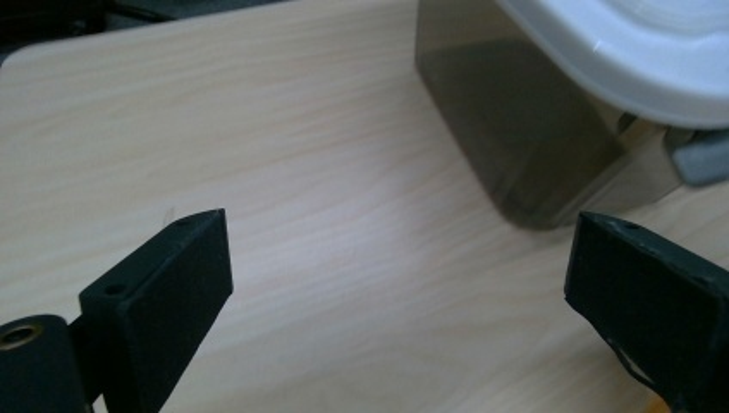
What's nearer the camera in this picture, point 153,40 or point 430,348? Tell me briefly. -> Point 430,348 is closest.
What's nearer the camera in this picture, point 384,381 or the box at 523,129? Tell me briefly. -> Point 384,381 is closest.
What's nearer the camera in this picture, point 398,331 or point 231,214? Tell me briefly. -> Point 398,331 is closest.
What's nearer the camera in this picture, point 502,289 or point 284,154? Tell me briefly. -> Point 502,289 is closest.
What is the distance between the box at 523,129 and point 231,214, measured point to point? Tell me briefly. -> About 7.5 inches apart.
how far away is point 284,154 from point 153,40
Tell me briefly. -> ~7.3 inches
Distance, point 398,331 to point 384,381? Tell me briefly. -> Close to 1.0 inches.
